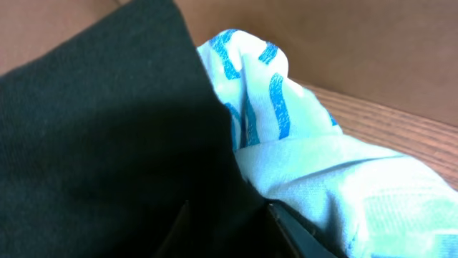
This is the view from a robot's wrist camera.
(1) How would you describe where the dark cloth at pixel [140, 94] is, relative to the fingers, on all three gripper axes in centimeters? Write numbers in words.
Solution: four centimetres left, four centimetres up, two centimetres forward
